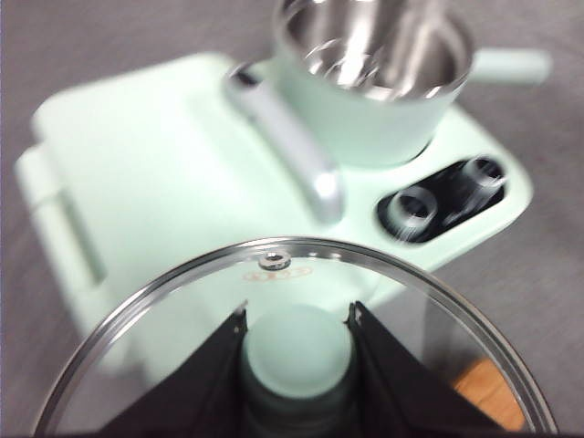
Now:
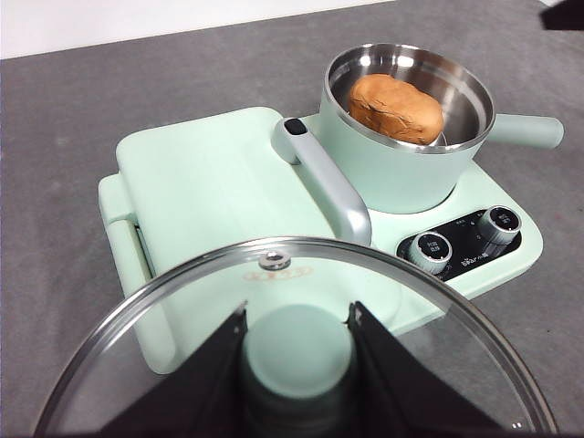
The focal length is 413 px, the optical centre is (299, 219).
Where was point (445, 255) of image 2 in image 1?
[428, 215]
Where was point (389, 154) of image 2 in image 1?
[359, 105]
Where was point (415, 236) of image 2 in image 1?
[394, 195]
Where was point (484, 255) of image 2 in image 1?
[469, 208]
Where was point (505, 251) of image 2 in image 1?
[491, 203]
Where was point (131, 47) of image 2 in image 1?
out of view
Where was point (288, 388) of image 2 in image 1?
moved
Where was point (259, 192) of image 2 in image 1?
[213, 159]
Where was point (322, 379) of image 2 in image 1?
moved
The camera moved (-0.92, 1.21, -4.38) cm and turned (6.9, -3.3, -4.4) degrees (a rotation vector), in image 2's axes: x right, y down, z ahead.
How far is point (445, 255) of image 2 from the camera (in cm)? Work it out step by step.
In image 1: (428, 215)
Lens distortion: small
Without the rotation = (428, 215) rotated by (-6.9, 3.3, 4.4) degrees = (454, 276)
Shift in y = 276 − 255 = 21 px
Pixels from centre = 276 − 219 = 57 px
Depth = (focal length × move down − pixels from centre × move ahead) ÷ shift = (413 × 1.21 − 57 × (-4.38)) ÷ 21 = (499.73 − (-249.66)) ÷ 21 = 749.39 ÷ 21 = 35.7 cm
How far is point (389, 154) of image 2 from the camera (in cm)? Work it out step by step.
In image 1: (359, 105)
Lens distortion: small
Without the rotation = (359, 105) rotated by (-6.9, 3.3, 4.4) degrees = (388, 162)
Shift in y = 162 − 154 = 8 px, too small to triangulate
Depth ≈ 34.2 cm
